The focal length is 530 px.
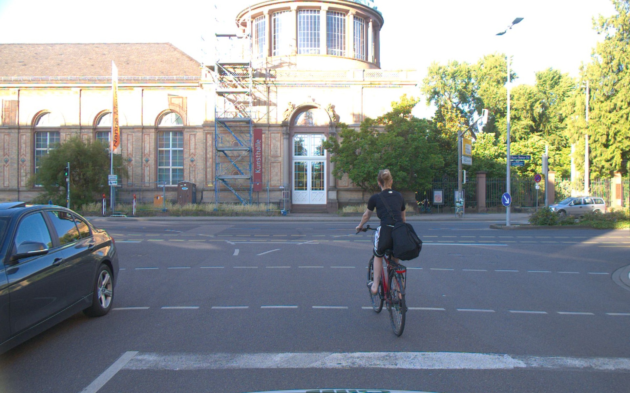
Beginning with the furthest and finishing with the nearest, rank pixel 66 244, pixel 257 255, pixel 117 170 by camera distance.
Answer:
pixel 117 170 → pixel 257 255 → pixel 66 244

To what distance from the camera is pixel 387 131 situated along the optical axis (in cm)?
4095

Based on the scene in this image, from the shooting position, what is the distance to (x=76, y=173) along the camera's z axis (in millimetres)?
38770

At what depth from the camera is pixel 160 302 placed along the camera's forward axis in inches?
302

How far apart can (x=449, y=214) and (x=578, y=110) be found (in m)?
15.2

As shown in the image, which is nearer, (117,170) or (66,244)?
(66,244)

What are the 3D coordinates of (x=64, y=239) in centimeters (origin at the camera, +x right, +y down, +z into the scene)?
(-294, 51, 609)

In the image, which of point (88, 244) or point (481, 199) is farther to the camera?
point (481, 199)

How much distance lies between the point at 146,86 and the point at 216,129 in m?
6.50

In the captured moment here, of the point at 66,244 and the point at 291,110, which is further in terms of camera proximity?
the point at 291,110

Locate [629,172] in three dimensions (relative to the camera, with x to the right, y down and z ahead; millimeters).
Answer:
(25242, -1606, 43244)

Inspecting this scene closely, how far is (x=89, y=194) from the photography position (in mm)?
37765

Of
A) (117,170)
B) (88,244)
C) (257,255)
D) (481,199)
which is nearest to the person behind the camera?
(88,244)

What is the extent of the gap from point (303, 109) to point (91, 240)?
114 feet

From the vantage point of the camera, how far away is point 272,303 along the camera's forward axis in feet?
24.6

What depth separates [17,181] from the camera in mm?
41911

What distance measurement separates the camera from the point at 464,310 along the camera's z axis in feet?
23.7

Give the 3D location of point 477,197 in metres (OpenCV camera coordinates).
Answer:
(12.36, 0.31, 41.71)

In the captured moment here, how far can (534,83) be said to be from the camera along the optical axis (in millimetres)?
74249

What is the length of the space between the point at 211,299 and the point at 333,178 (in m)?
32.9

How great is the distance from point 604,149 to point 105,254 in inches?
1683

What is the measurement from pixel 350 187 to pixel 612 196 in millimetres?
21357

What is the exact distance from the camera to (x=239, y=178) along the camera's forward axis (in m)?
38.9
